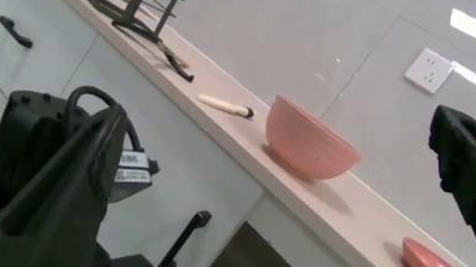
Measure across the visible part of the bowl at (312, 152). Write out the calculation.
Real span ~ 11.9 cm
Edges: (267, 118), (341, 173)
Span in pixels = sqrt((341 - 267)**2 + (173 - 118)**2) = 92 px
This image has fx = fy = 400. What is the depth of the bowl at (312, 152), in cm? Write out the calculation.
Distance from the camera = focal length * real span / span in pixels = 400 * 11.9 / 92 = 51.7 cm
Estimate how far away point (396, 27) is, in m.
0.988
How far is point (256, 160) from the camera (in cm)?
44.9
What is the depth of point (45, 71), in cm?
69.1
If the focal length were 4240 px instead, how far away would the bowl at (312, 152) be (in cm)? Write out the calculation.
Distance from the camera = focal length * real span / span in pixels = 4240 * 11.9 / 92 = 548.4 cm
